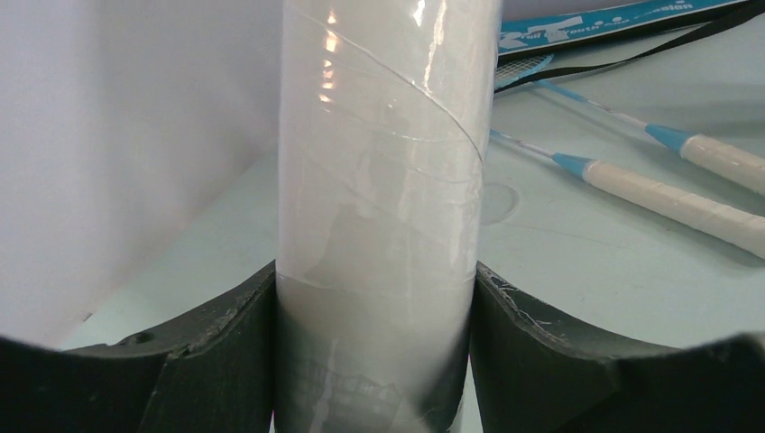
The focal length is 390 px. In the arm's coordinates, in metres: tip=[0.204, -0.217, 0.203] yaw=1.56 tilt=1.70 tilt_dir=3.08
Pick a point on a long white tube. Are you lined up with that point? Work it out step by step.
Long white tube: pixel (389, 62)
Where the gripper would land if it went straight down: (479, 432)
Offset right in the image ≈ 0.032 m (measured in the arm's xy plane; from this camera angle, the point appears left of the landing spot)
Offset up in the image ≈ -0.015 m (measured in the arm's xy plane; from this camera angle, the point appears above the landing spot)
Image right, in the arm's axes = (cos(yaw), sin(yaw)) = (cos(1.56), sin(1.56)) = (0.011, 1.000)
Image up, in the arm's axes = (-sin(yaw), cos(yaw)) = (-1.000, 0.011)
Move = offset right × image right + offset up × image up = 0.032 × (0.011, 1.000) + (-0.015) × (-1.000, 0.011) = (0.015, 0.032) m
Target = tip + move = (0.204, -0.217) + (0.015, 0.032) = (0.219, -0.185) m
Distance to move = √(0.015² + 0.032²) = 0.035 m
Lined up (within 0.02 m)? 0.035 ≥ 0.02, so no
